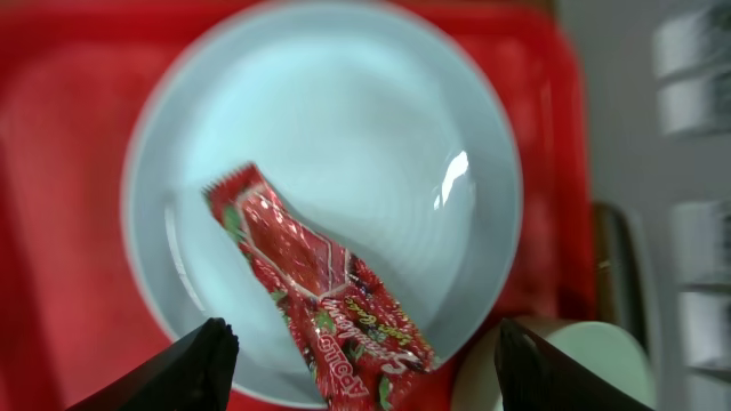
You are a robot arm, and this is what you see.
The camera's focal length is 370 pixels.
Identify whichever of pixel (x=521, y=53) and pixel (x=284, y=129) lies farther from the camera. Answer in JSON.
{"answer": "pixel (x=521, y=53)"}
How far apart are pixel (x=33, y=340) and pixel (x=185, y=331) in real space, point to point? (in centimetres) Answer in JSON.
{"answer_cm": 5.9}
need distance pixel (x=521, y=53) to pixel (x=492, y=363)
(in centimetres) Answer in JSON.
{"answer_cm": 17.6}
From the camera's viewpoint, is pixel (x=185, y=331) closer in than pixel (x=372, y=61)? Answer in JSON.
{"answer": true}
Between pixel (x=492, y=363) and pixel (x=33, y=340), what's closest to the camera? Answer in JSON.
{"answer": "pixel (x=33, y=340)"}
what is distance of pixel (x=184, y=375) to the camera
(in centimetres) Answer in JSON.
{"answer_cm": 7.1}
